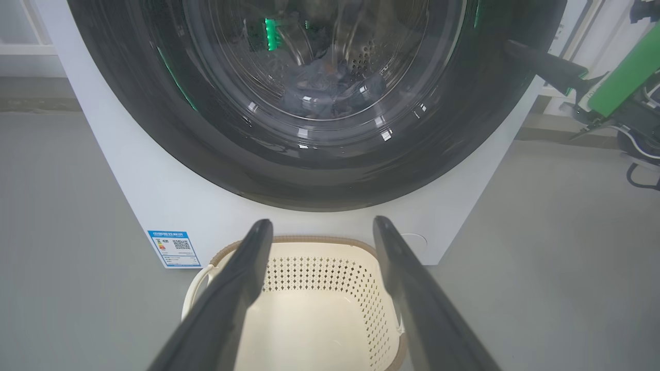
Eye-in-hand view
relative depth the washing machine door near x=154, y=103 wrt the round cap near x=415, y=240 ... -8.3 inches
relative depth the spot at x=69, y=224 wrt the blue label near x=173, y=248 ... 3.8 inches
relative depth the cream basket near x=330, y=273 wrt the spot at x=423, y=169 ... 5.8 inches
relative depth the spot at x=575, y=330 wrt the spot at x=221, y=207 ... 2.7 inches
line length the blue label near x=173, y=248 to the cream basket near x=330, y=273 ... 11.3 inches
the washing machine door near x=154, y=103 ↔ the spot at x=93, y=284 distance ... 16.8 inches
